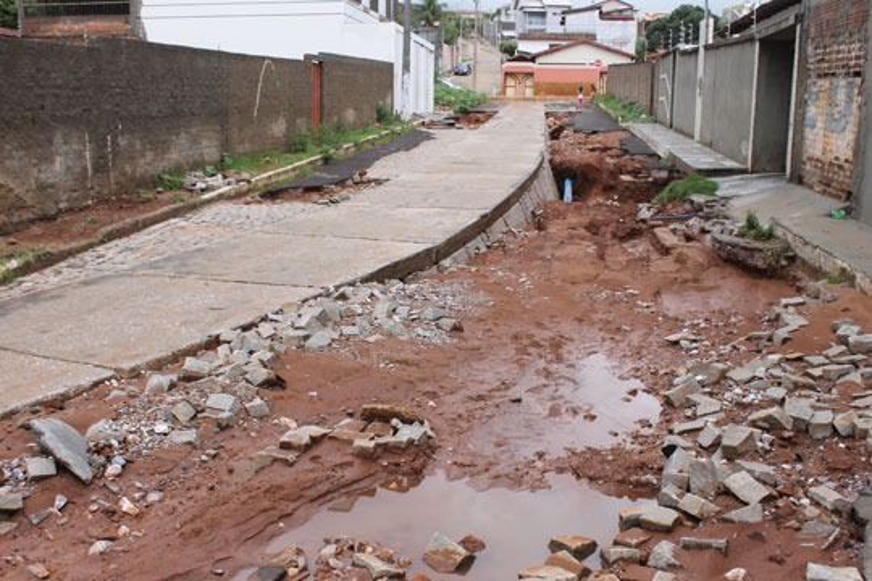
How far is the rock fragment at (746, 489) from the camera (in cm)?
355.7
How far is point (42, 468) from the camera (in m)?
3.621
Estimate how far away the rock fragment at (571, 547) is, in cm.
337.9
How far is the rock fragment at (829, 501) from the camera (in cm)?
342.0
